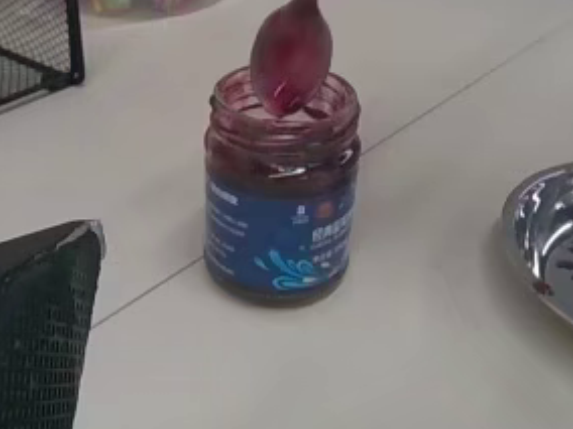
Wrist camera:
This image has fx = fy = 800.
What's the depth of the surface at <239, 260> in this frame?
291 mm or so.
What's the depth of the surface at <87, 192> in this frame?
365 mm or so.
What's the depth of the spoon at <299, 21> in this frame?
265 mm or so.
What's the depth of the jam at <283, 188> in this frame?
272 mm or so.
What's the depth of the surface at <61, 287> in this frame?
88 mm or so.
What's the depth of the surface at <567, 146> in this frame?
427 mm or so.
